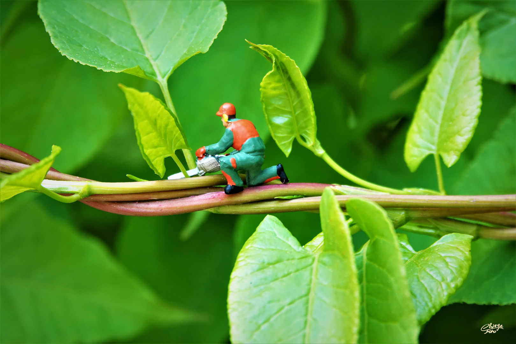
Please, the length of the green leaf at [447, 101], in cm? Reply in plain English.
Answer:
3.0 centimeters.
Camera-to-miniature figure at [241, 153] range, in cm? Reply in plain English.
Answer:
Estimated at 7.5 centimeters.
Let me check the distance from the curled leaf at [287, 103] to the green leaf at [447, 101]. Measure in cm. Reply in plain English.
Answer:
I'd say 3.1 centimeters.
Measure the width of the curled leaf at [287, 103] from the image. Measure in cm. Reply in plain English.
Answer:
I'd put it at 0.8 centimeters.
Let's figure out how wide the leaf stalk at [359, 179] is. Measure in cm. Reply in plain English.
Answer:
Looks like 0.1 centimeters.
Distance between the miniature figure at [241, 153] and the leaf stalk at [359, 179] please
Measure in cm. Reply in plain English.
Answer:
It's about 2.0 centimeters.
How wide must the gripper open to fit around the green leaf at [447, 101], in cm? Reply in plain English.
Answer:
Close to 1.1 centimeters.
